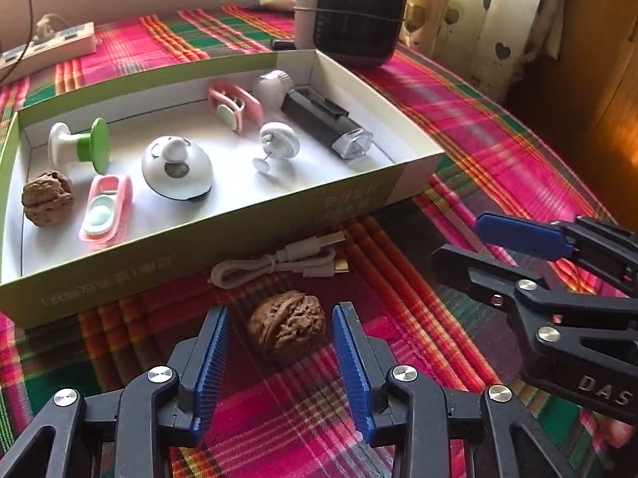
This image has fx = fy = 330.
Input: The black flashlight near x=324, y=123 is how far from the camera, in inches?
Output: 7.9 inches
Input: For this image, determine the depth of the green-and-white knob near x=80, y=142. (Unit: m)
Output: 0.153 metres
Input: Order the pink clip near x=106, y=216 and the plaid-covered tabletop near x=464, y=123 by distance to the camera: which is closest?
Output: the pink clip
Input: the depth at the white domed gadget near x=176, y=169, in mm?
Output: 155 millimetres
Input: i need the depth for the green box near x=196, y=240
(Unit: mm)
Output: 123 millimetres
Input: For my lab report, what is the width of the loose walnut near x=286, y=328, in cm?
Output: 2.8 centimetres
